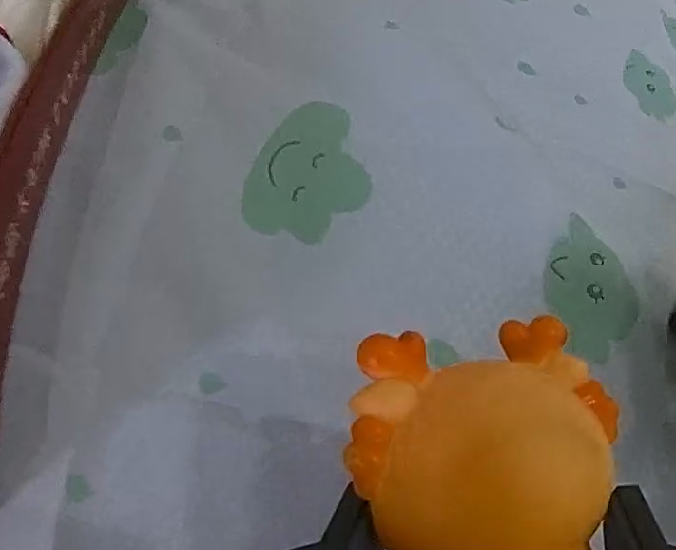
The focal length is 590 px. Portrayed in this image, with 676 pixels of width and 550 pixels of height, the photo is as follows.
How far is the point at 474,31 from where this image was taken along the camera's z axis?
29.9 centimetres

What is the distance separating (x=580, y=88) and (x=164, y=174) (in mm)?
237

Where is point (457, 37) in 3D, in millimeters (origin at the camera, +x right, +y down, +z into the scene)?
(58, -129, 292)

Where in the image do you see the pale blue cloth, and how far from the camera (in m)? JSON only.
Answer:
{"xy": [408, 84], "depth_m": 0.259}

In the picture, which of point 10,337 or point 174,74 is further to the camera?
point 174,74

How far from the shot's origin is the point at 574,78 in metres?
0.31

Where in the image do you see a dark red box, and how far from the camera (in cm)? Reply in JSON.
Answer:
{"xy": [28, 179], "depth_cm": 15.4}

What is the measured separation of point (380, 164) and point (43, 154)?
12.8 centimetres

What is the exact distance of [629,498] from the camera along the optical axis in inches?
3.56

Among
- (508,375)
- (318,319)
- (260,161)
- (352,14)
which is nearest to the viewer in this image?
(508,375)

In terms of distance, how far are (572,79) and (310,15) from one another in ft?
0.51

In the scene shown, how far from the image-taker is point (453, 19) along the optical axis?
29.9 centimetres

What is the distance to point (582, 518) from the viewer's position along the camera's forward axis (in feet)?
0.29

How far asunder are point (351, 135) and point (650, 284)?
6.06 inches

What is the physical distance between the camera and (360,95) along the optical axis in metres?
0.25

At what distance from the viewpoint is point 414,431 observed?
10.0cm

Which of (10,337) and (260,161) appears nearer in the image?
(10,337)

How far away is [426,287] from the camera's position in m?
0.21

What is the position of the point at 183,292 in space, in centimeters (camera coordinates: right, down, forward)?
(-4.9, 0.5, 18.0)
